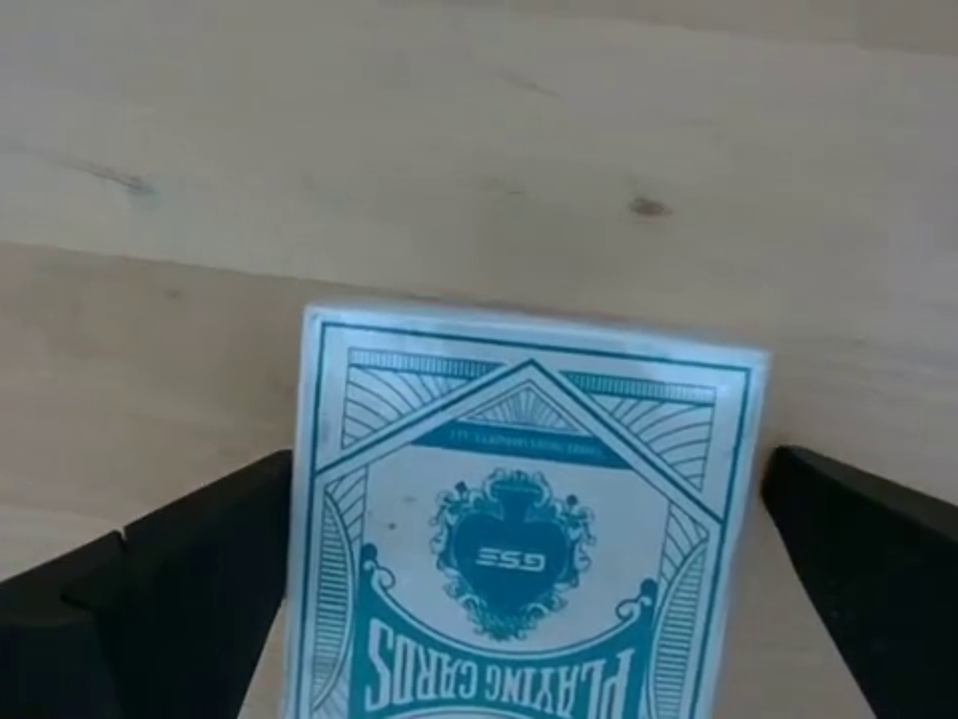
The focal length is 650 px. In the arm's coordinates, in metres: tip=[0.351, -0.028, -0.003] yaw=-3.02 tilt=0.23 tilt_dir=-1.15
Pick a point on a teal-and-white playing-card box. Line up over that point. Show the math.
Teal-and-white playing-card box: pixel (531, 540)
Going straight down, the gripper lands at: (537, 473)
Offset right in the picture: about 0.000 m
Offset up in the picture: about -0.004 m
Picture right, in the arm's axes = (cos(yaw), sin(yaw)) = (cos(-3.02), sin(-3.02)) = (-0.993, -0.121)
Picture up, in the arm's axes = (-sin(yaw), cos(yaw)) = (0.121, -0.993)
Move = offset right * picture right + offset up * picture up = 0.000 * (-0.993, -0.121) + (-0.004) * (0.121, -0.993) = (0.000, 0.004) m
Goal = tip + move = (0.351, -0.028) + (0.000, 0.004) = (0.351, -0.024) m
Distance to move = sqrt(0.000^2 + 0.004^2) = 0.004 m
Lined up before moving (within 0.02 m)? 0.004 < 0.02, so yes
